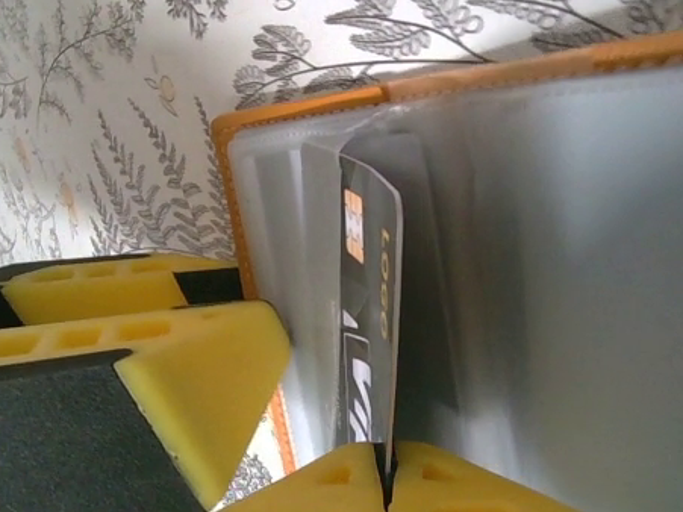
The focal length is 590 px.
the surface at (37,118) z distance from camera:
272 mm
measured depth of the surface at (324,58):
118 mm
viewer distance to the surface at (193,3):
148 mm
